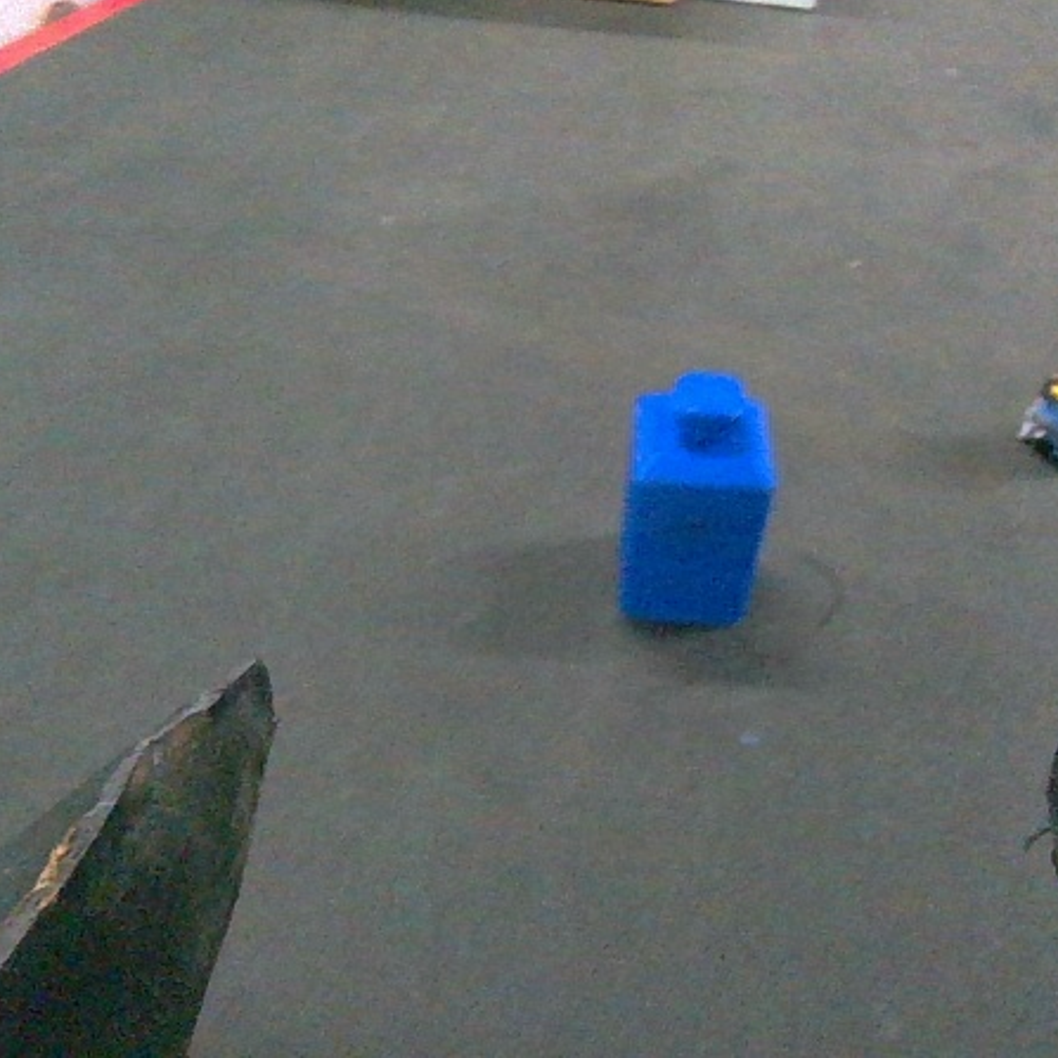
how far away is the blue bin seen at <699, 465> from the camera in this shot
In this image, the depth of the blue bin seen at <699, 465> is roughly 314 millimeters.
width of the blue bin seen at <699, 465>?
Side to side, the width of the blue bin seen at <699, 465> is about 47 millimeters.
